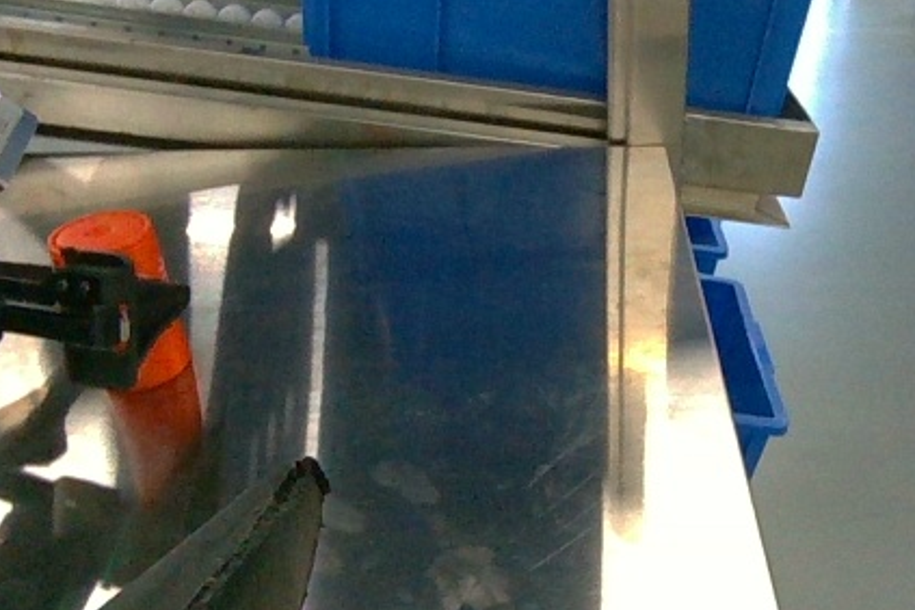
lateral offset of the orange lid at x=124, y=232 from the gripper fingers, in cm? 24.2 centimetres to the left.
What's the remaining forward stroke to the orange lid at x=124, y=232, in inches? 11.9 inches ahead.
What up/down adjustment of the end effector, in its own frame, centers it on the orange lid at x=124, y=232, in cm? You'd move 11.8 centimetres down.
